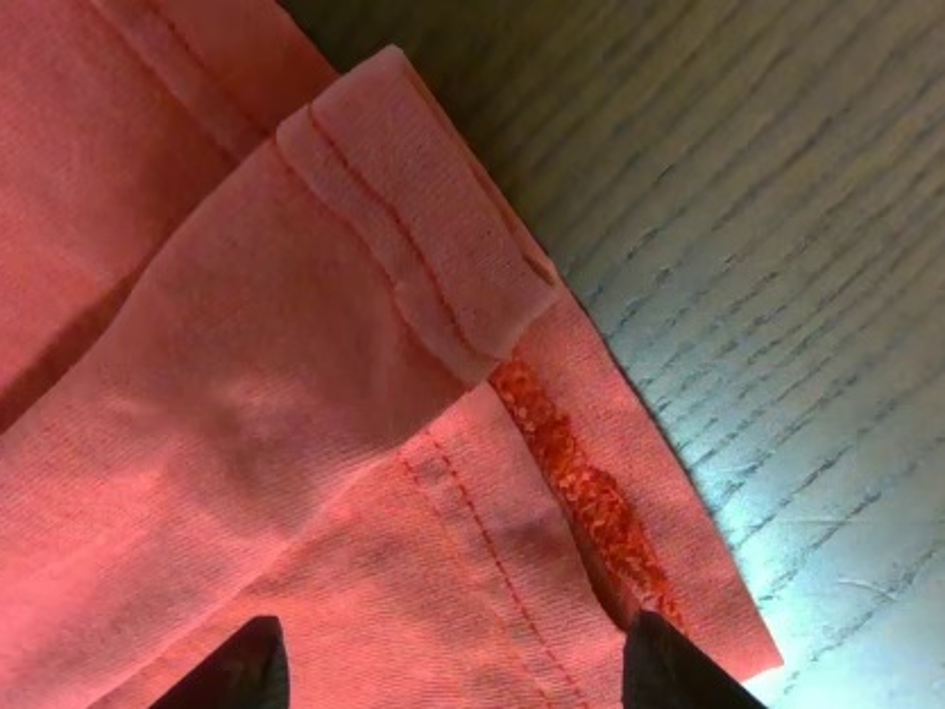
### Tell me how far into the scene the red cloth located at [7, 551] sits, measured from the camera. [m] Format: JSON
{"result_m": 0.121}

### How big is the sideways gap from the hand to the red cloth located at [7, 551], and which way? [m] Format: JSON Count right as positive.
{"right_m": -0.074}

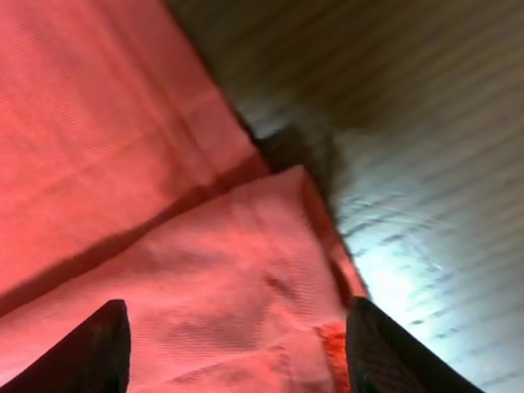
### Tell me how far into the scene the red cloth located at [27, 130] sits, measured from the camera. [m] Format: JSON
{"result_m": 0.121}

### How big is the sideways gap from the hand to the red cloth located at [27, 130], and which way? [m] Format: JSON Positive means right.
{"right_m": -0.058}

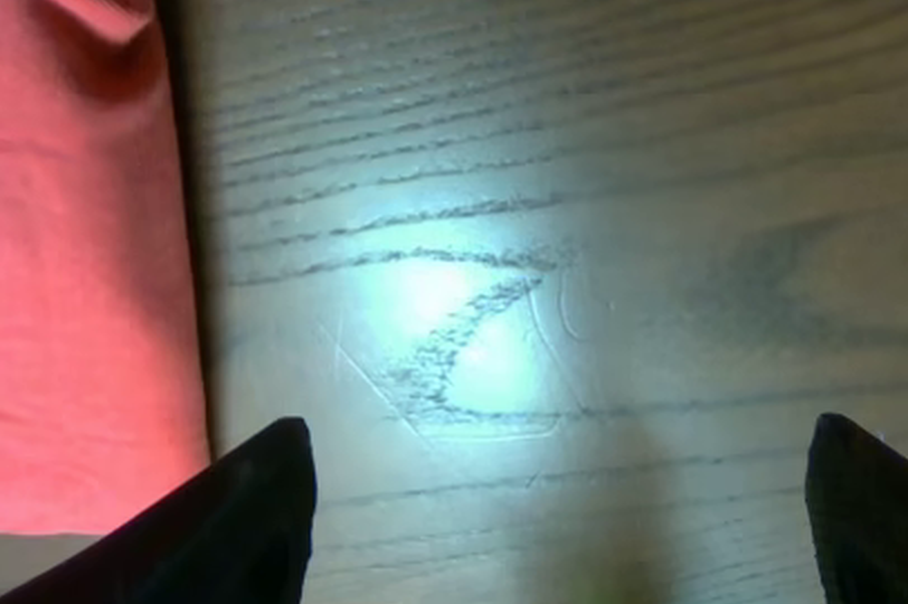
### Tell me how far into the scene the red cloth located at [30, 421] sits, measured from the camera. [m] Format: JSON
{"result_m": 0.193}

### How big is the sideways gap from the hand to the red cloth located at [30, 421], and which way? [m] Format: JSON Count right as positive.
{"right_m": -0.142}

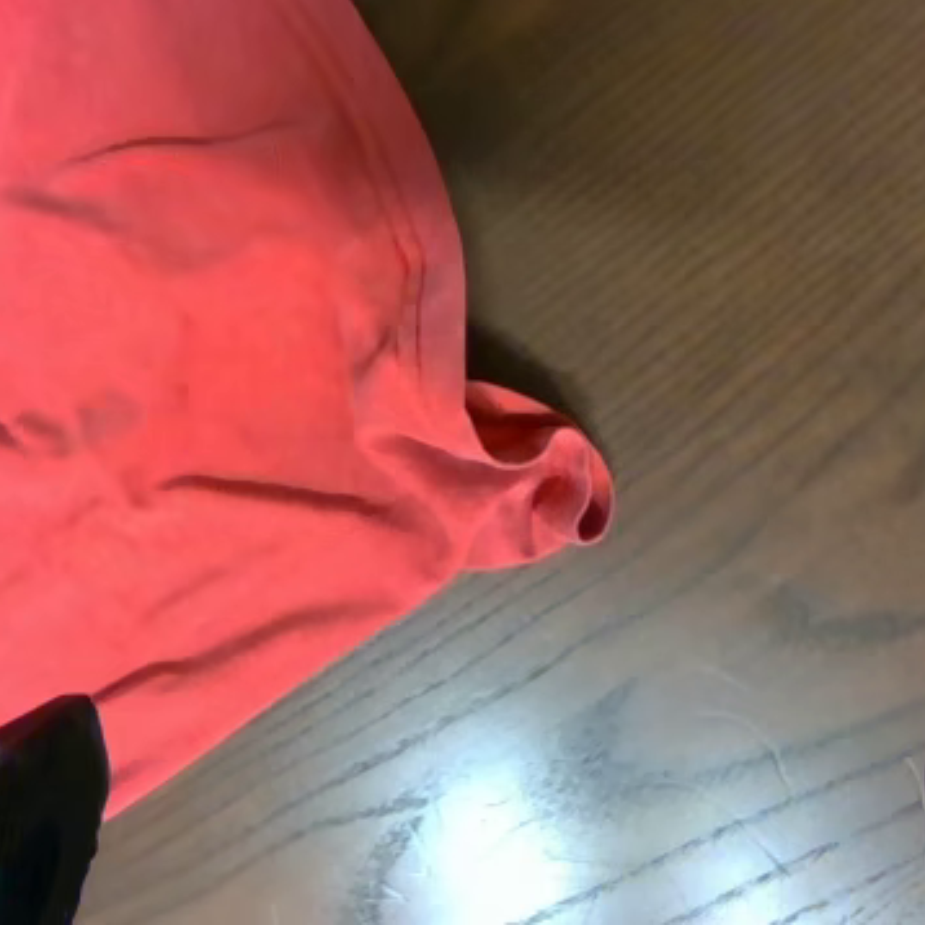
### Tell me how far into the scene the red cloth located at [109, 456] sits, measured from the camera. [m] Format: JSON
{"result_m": 0.251}

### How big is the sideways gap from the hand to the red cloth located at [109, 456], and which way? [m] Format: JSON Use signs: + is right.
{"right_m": -0.122}

